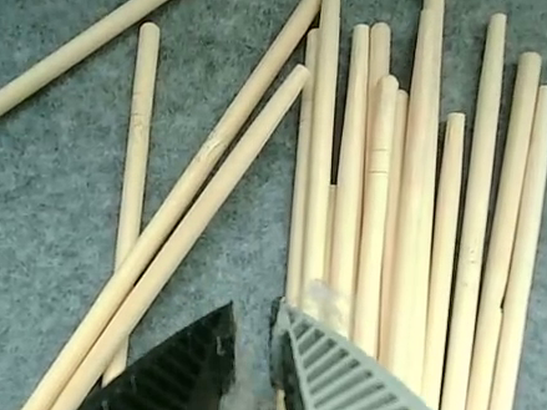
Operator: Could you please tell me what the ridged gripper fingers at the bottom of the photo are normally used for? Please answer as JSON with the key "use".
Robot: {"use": "grasping and holding objects"}
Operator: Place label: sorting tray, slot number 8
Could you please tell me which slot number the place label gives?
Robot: The place label gives slot number 8.
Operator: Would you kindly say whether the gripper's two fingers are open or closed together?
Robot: The gripper's two fingers are open, with a gap between them.
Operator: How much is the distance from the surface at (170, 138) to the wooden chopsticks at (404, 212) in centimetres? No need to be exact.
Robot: approximately 6 centimeters
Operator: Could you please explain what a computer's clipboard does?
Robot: A clipboard temporarily stores copied or cut content so that it can be pasted elsewhere.
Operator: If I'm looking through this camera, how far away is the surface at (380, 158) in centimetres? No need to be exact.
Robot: approximately 14 centimeters
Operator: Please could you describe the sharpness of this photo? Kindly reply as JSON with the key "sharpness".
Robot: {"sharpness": "somewhat soft and grainy"}
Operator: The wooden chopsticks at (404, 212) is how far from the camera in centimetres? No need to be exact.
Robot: approximately 14 centimeters
